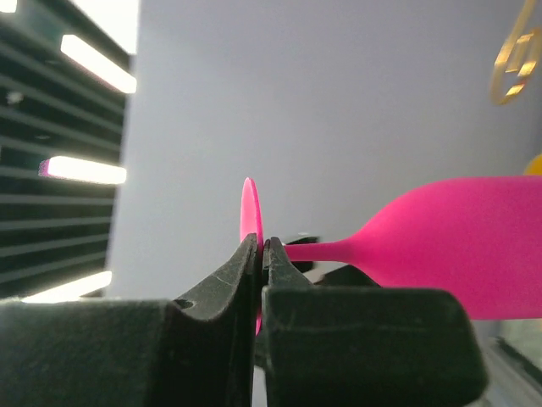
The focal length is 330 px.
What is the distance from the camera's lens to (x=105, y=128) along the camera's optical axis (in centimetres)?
255.1

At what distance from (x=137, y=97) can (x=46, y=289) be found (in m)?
2.177

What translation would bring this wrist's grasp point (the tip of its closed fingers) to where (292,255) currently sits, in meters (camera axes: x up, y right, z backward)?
(-0.009, 0.010, -0.011)

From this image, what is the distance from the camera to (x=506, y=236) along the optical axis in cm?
15.3

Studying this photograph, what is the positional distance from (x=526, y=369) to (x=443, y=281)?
23.47 inches

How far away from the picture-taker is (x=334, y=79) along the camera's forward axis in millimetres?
700

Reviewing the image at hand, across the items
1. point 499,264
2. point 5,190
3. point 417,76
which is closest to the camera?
point 499,264

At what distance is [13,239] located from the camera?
80.63 inches

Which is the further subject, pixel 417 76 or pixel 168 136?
pixel 168 136

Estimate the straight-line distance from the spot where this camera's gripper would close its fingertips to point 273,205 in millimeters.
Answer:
580

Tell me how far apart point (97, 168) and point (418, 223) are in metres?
2.740

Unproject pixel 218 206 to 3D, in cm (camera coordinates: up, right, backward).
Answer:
(-1.2, -13.0, -74.3)

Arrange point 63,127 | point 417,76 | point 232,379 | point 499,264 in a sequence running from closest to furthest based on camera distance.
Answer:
point 232,379
point 499,264
point 417,76
point 63,127

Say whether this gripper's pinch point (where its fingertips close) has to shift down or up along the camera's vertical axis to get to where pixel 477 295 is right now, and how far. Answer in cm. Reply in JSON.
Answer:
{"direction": "down", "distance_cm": 2.8}

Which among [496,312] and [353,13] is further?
[353,13]

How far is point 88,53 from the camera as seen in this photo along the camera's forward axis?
2.334 metres

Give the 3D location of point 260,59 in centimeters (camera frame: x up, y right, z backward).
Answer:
(30.3, -3.6, -71.3)

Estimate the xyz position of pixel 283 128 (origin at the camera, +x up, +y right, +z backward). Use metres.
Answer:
(0.156, 0.013, -0.717)

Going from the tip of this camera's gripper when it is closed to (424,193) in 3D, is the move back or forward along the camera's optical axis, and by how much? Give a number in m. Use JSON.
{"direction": "forward", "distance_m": 0.025}

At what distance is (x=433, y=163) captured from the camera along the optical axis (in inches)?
27.05

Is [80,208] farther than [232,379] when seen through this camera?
Yes

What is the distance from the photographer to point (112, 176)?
2.601m

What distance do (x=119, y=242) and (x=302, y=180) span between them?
449mm

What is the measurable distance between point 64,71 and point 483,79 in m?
2.467

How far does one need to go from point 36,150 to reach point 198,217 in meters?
1.940

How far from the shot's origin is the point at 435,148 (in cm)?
68.4

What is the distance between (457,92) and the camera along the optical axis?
67.3 centimetres
